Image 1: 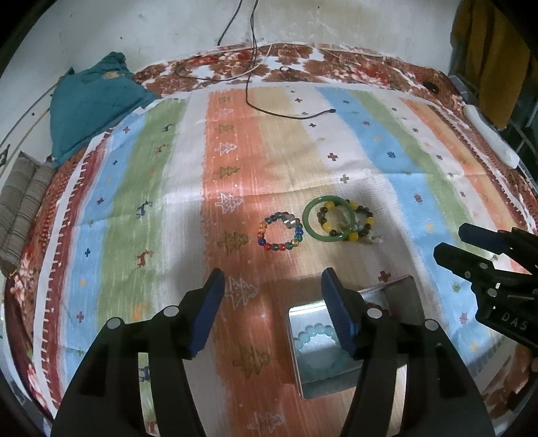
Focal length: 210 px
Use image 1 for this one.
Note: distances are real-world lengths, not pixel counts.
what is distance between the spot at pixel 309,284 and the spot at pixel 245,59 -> 80.7 centimeters.
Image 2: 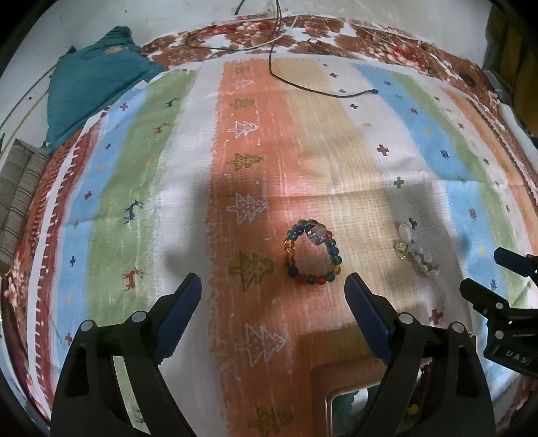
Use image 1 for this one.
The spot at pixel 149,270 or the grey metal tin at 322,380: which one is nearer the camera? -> The grey metal tin at 322,380.
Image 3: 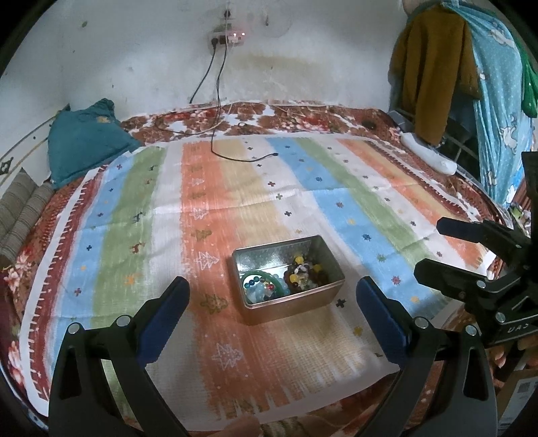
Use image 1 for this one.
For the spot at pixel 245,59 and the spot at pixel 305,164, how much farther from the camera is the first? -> 26.7 centimeters.
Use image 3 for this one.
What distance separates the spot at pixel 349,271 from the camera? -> 34.4 centimeters.
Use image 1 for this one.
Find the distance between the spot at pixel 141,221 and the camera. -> 27.8 centimeters.
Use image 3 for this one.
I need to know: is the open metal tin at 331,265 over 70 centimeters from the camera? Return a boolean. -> False
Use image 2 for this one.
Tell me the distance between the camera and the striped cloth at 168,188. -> 22.3 centimeters.
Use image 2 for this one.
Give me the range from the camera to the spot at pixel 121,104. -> 31.7 centimeters.
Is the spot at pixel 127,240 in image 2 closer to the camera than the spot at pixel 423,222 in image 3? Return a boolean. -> True
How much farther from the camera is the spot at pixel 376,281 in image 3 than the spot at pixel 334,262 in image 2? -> 13.9 centimeters.
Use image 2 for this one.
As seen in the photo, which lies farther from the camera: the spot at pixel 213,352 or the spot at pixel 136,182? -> The spot at pixel 136,182.
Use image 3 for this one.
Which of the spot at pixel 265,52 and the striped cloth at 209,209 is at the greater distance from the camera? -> The spot at pixel 265,52.
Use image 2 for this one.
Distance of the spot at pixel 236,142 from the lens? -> 25.7 centimeters.
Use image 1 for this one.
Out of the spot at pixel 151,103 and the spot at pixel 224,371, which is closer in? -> The spot at pixel 224,371.
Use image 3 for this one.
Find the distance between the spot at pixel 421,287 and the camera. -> 31.4 centimeters.
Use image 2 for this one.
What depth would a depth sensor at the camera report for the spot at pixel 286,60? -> 37.5 centimeters.
